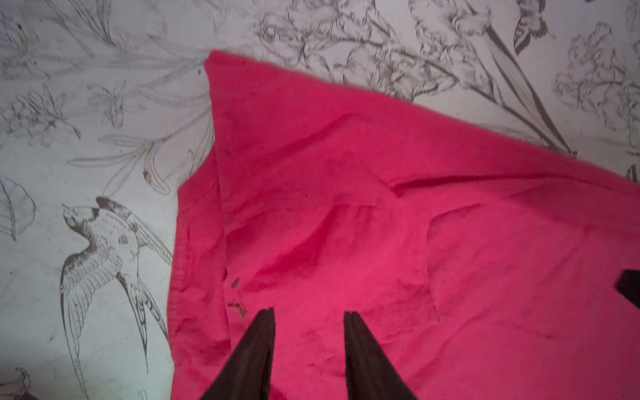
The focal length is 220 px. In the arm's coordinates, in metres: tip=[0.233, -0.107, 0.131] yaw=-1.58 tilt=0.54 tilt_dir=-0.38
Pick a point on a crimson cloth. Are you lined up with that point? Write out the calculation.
Crimson cloth: pixel (352, 202)
Spot straight below the gripper: (284, 257)
Offset right in the picture ≈ 0.067 m
Offset up in the picture ≈ 0.049 m
Picture right, in the arm's axes = (cos(yaw), sin(yaw)) = (cos(-1.58), sin(-1.58)) = (-0.009, -1.000)
Picture up, in the arm's axes = (-sin(yaw), cos(yaw)) = (1.000, -0.009)
Move = offset right × picture right + offset up × picture up = 0.067 × (-0.009, -1.000) + 0.049 × (1.000, -0.009) = (0.048, -0.067) m
Target = tip + move = (0.233, -0.107) + (0.048, -0.067) = (0.281, -0.174) m
Length of the move = √(0.048² + (-0.067)²) = 0.082 m
Lined up (within 0.02 m)? 0.082 ≥ 0.02, so no
